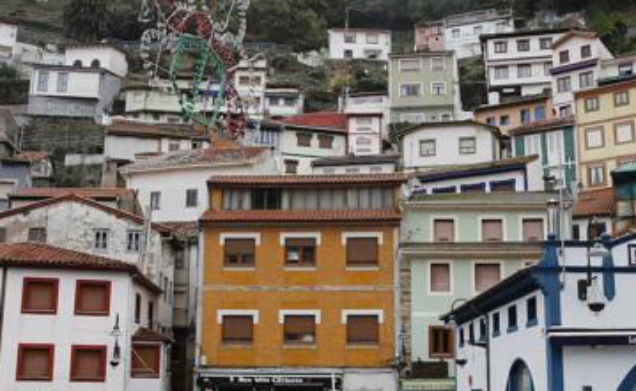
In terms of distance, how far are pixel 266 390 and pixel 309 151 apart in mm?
35409

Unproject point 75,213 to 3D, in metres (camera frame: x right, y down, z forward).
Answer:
(-11.29, 0.83, 39.79)

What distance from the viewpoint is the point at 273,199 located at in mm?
38715

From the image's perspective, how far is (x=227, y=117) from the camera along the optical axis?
58.7 metres

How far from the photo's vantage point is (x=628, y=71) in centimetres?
6891

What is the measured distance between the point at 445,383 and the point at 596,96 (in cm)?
3153

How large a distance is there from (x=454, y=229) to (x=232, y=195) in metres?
10.1

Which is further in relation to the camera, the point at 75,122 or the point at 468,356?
the point at 75,122

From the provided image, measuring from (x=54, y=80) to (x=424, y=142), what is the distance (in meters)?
38.5

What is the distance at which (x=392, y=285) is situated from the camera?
36067mm

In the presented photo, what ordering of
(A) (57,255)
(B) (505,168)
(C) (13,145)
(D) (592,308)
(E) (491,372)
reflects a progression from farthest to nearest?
(C) (13,145) > (B) (505,168) > (A) (57,255) > (E) (491,372) > (D) (592,308)

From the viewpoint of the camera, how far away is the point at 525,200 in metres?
37.0

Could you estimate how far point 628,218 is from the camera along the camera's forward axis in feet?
160

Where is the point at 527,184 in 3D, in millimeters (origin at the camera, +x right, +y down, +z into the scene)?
(11633, -591, 46695)

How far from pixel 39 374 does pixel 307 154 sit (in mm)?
39779

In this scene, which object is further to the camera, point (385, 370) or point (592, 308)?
point (385, 370)

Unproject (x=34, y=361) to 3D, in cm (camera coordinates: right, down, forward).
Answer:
(-1052, 619, 3167)

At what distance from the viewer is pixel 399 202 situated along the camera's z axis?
37.5 m

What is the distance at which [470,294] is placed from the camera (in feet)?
117

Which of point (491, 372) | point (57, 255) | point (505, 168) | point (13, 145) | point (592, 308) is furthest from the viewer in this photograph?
point (13, 145)

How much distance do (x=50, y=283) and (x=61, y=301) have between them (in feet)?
2.58

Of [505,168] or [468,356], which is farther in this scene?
[505,168]

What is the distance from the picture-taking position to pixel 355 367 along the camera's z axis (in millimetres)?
35462
